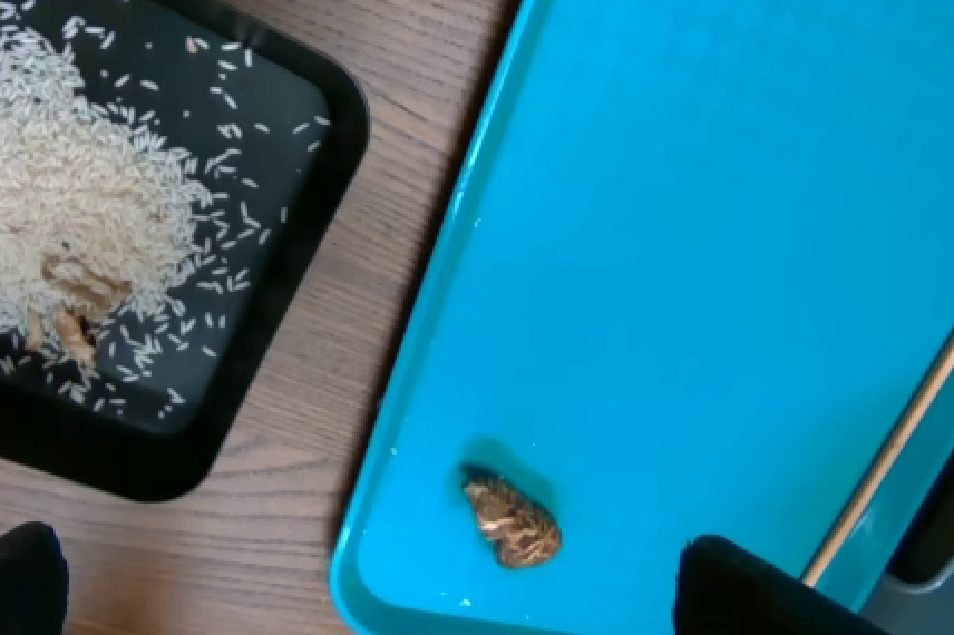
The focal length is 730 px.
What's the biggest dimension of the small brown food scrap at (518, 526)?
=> 49 mm
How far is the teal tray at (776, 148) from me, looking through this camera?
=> 321 mm
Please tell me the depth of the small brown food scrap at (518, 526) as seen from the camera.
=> 331 mm
